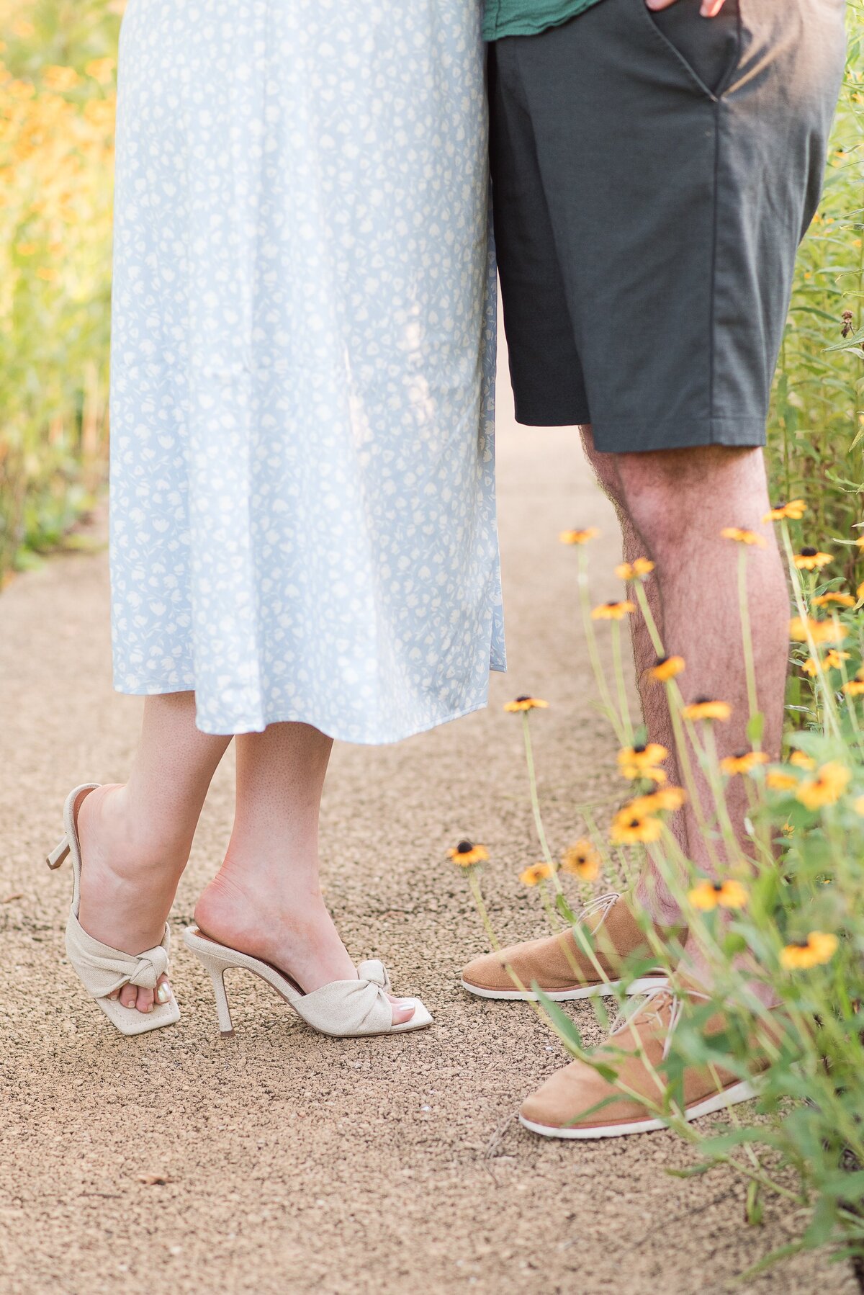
How wide is the tan suede sneaker at (639,1072), for grasping purposes? In centimeters, please. Roughly is fine. Return JSON.

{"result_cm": 9}

If I'm looking through this camera, how far away is the tan suede sneaker at (639,1072)? In centimeters, please. Roughly is fine. Return JSON.

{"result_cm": 169}

For this image, determine the depth of the beige heeled sandal at (106,959). In centimeters, please. Roughly is fine. Return JSON.

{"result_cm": 191}

Give me the width of the beige heeled sandal at (106,959), please. In centimeters, please. Roughly is fine. Return JSON.

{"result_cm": 10}

